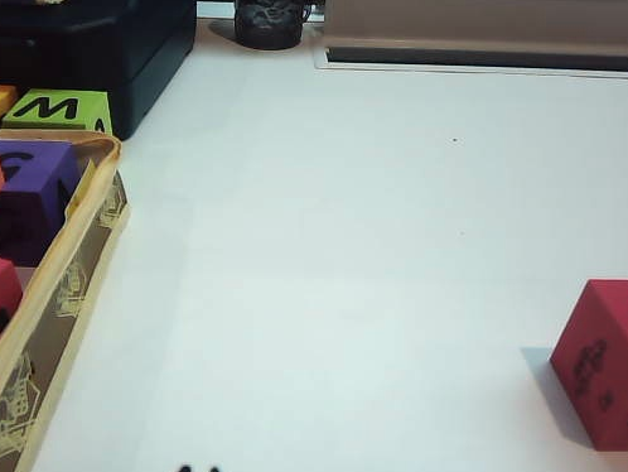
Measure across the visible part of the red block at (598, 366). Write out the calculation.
True size ≈ 6.8 cm
Edges: (598, 280), (598, 448)
Apparent size = 448 − 280 = 168 px
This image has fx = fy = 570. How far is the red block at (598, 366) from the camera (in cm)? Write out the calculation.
Distance = focal length × true size ÷ apparent size = 570 × 6.8 ÷ 168 = 23.1 cm
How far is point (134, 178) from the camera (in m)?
0.40
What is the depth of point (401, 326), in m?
0.29
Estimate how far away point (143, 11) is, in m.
0.44
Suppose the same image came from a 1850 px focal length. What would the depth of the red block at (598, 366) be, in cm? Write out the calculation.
Distance = focal length × true size ÷ apparent size = 1850 × 6.8 ÷ 168 = 74.9 cm
